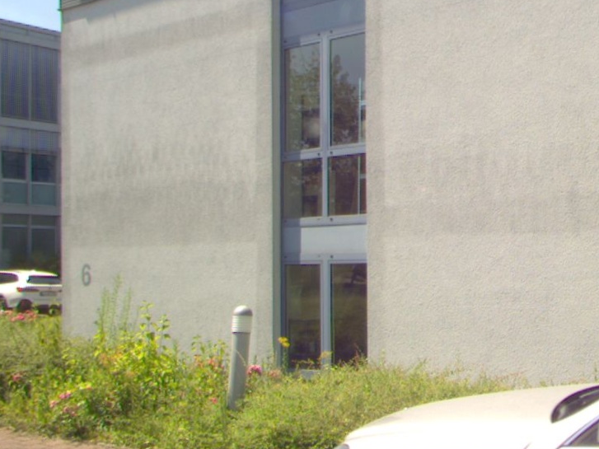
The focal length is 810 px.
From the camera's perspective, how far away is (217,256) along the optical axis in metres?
13.8

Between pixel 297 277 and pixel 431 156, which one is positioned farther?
pixel 297 277

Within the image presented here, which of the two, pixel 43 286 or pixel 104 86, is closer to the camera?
pixel 104 86

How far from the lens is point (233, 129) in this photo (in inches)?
534

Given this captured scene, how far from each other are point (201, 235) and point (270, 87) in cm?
269

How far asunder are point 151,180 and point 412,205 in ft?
18.9

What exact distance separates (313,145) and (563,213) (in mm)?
5143

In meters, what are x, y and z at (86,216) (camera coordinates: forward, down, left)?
(16.42, -0.13, 3.79)

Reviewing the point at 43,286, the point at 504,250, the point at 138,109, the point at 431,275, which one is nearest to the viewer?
the point at 504,250

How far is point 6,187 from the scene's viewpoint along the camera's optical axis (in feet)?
129

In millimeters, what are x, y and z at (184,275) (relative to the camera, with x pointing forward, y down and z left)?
(14370, 835, 1828)

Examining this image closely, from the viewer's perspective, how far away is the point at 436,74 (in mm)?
10740

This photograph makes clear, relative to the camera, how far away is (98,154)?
53.3 ft

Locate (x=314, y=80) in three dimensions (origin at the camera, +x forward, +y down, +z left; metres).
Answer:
(13.63, -2.27, -0.27)

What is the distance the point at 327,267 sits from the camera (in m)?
12.3

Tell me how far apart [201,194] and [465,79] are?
5.42 metres

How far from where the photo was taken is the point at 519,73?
9807 millimetres

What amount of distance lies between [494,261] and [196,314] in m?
5.88

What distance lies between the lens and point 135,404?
7.74 metres

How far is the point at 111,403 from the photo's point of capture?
306 inches

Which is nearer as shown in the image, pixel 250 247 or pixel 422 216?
pixel 422 216

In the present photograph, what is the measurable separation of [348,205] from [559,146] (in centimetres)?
427

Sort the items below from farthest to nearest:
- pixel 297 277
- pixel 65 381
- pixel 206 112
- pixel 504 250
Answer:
1. pixel 206 112
2. pixel 297 277
3. pixel 504 250
4. pixel 65 381
